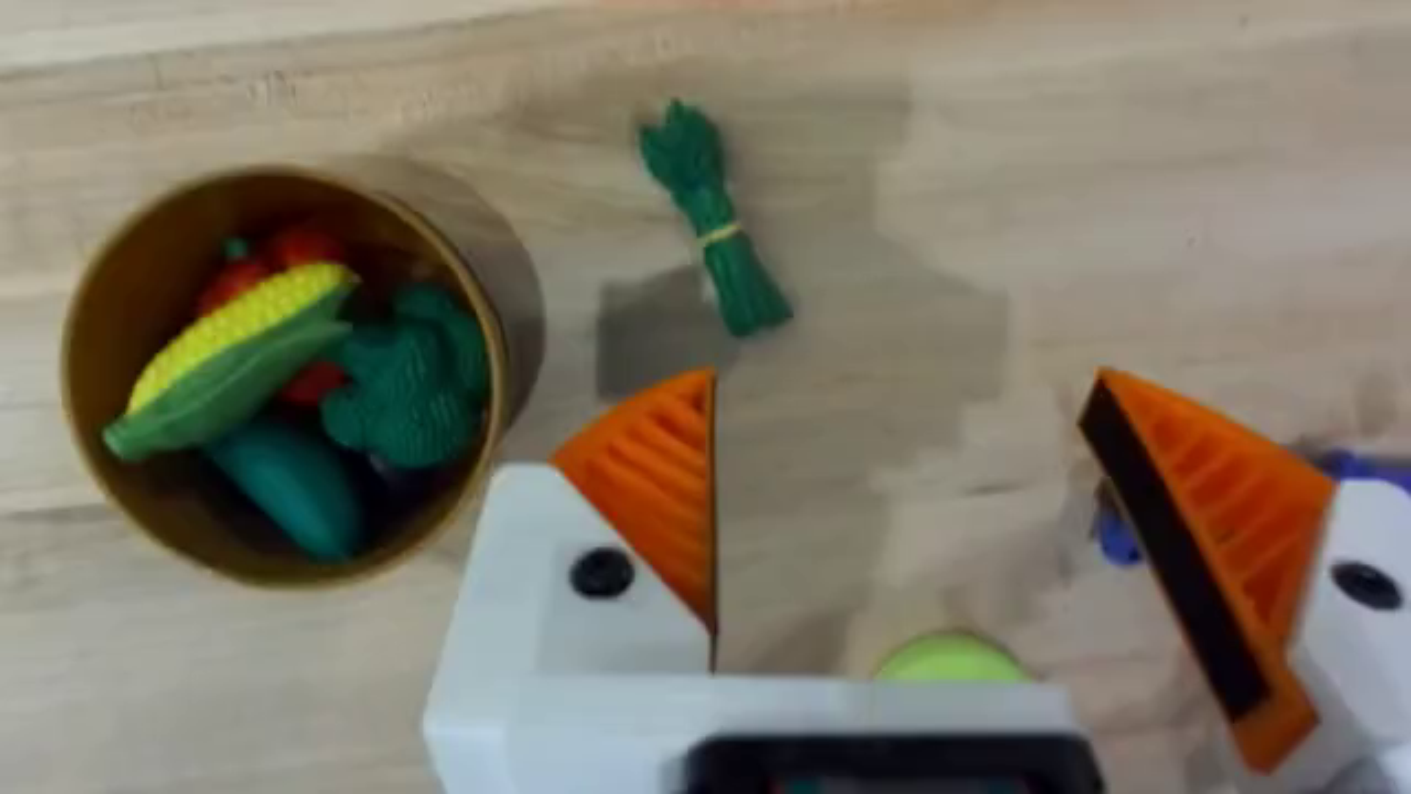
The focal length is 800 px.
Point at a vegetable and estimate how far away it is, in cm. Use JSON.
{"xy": [717, 217], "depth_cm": 33.2}
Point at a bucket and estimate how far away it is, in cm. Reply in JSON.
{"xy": [91, 331], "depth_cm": 25.8}
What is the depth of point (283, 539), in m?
0.292
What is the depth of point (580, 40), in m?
0.337
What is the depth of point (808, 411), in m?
0.368
